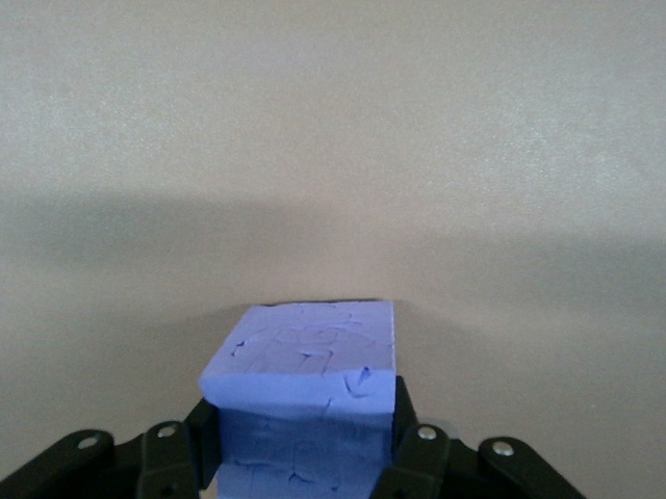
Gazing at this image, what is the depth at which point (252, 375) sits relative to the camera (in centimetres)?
11.9

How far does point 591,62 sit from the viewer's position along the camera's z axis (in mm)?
160

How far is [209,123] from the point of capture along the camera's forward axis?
16.9 cm

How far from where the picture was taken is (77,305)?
0.600 feet

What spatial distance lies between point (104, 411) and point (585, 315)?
0.746 feet

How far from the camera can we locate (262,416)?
4.76 inches

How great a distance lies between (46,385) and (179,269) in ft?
0.292

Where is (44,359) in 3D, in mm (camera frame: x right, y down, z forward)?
(-138, 50, 188)

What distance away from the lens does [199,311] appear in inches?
7.17

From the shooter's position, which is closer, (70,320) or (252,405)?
(252,405)

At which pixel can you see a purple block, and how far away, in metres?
(302, 364), 0.122 metres

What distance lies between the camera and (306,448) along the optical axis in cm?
12.1

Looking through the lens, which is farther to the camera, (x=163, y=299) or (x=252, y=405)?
(x=163, y=299)

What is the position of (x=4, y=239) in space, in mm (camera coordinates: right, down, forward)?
(-148, -6, 179)

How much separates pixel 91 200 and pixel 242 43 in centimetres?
9.4

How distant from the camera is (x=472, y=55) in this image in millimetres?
161

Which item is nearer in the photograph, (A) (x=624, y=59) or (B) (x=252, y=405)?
(B) (x=252, y=405)

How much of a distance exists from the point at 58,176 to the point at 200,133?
6.6cm
